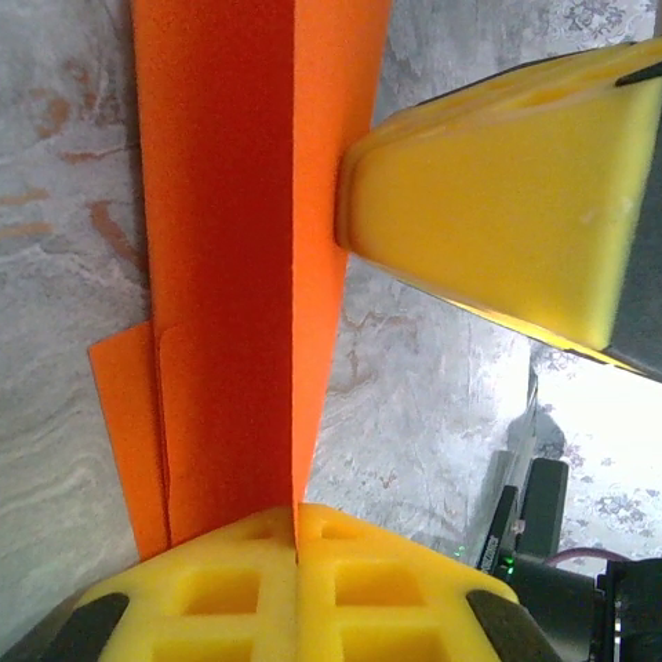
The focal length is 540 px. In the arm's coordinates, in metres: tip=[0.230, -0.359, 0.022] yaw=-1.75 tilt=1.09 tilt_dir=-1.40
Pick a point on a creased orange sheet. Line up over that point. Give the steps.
Creased orange sheet: at (257, 90)
Spot straight below the gripper: (240, 521)
Offset right in the image ≈ -0.018 m, after correcting for the viewing angle (in raw pixels, the point is right of the landing spot)
Offset up in the image ≈ 0.067 m
Image right, in the arm's axes = (cos(yaw), sin(yaw)) = (cos(-1.75), sin(-1.75)) = (-0.178, -0.984)
Image up, in the arm's axes = (-sin(yaw), cos(yaw)) = (0.984, -0.178)
Move = offset right × image right + offset up × image up = -0.018 × (-0.178, -0.984) + 0.067 × (0.984, -0.178) = (0.069, 0.006) m
New position = tip + move = (0.230, -0.359) + (0.069, 0.006) = (0.299, -0.353) m
Distance to move = √(0.069² + 0.006²) = 0.069 m
Already lined up (within 0.02 m)? 0.069 ≥ 0.02, so no
